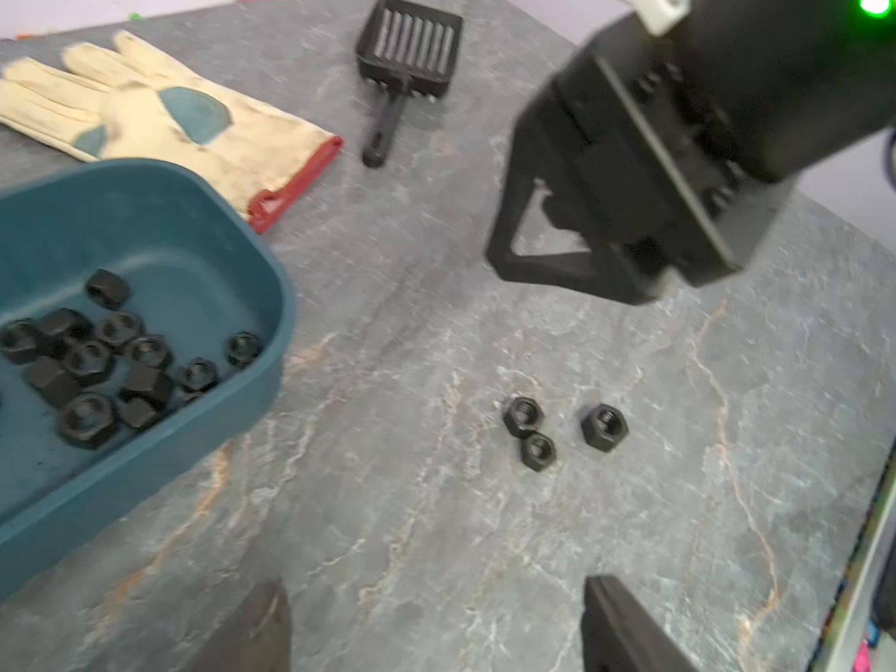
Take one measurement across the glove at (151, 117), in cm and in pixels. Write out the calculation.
Actual size ≈ 25.3 cm
Opposite edges: (23, 58), (304, 189)
Apparent size = √((304 − 23)² + (189 − 58)²) = 310 px
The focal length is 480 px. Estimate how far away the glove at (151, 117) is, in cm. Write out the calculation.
Distance = focal length × actual size / apparent size = 480 × 25.3 / 310 = 39.2 cm
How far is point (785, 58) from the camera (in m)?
0.101
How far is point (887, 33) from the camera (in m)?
0.090
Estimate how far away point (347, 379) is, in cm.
29.4
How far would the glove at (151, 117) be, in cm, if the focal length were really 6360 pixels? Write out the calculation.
Distance = focal length × actual size / apparent size = 6360 × 25.3 / 310 = 519.1 cm
